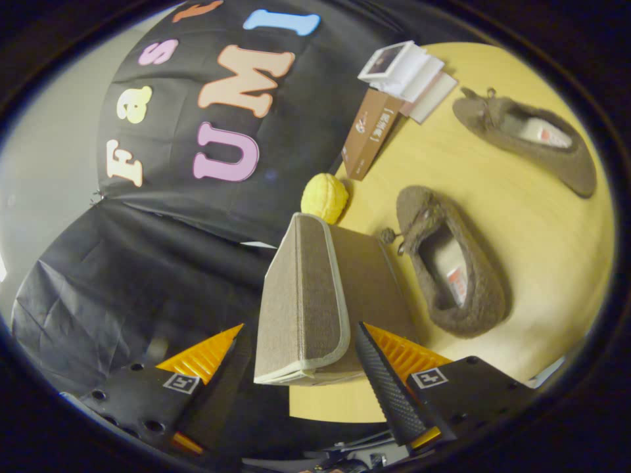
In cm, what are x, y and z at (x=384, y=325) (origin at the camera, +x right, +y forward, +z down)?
(8.2, 22.3, 11.8)

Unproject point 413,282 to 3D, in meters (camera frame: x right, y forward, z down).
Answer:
(0.143, 0.286, 0.075)

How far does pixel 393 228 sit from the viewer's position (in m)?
0.376

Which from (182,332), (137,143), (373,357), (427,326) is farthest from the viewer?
(137,143)

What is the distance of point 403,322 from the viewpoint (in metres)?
0.242

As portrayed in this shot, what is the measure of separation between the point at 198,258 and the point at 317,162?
78.9 cm

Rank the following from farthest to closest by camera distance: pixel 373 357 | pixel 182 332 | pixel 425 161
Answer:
pixel 182 332, pixel 425 161, pixel 373 357

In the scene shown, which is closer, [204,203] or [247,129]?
[247,129]

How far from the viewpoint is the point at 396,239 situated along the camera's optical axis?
352mm

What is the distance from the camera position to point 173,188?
998mm

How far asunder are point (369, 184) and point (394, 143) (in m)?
0.137

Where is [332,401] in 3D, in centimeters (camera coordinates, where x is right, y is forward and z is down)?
(4.1, 31.0, 38.1)

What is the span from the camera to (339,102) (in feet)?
2.338

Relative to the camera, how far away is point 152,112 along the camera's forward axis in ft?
2.159

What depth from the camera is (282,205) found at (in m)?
1.094

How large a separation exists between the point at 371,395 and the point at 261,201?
3.403 feet

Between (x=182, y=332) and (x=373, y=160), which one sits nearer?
(x=373, y=160)

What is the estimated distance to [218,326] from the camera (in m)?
0.730

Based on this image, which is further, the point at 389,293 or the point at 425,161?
the point at 425,161

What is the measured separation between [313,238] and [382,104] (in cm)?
38.7

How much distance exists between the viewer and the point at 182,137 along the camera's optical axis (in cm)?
80.3

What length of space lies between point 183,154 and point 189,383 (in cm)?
115.9

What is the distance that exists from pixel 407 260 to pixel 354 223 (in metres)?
0.231
